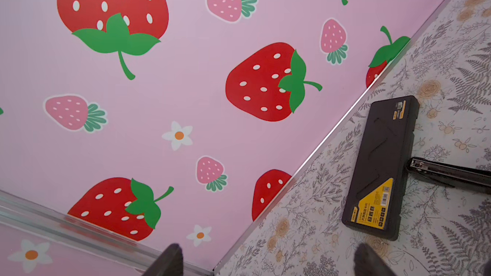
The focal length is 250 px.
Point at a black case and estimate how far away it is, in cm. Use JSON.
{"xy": [388, 134], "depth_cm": 45.9}
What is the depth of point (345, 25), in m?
0.559
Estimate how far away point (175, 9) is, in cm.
46.0
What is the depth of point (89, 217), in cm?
54.1
